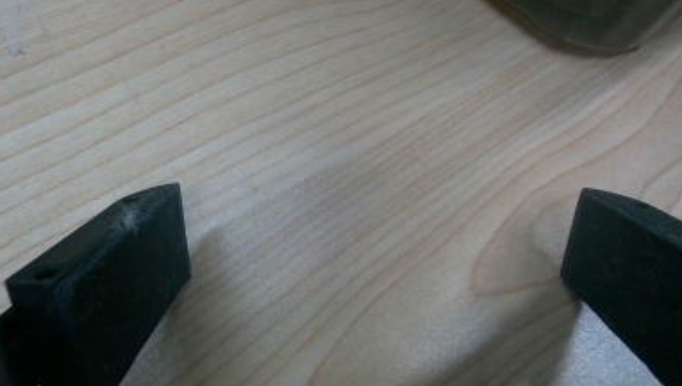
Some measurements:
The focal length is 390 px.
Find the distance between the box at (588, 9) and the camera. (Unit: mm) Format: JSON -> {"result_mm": 120}
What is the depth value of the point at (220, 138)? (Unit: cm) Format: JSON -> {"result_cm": 11.1}
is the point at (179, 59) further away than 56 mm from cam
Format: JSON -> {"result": true}
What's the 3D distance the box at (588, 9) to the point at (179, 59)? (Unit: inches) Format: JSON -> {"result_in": 5.2}
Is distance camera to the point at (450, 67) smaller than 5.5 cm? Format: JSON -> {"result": false}
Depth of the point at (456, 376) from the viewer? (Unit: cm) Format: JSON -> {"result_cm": 8.7}
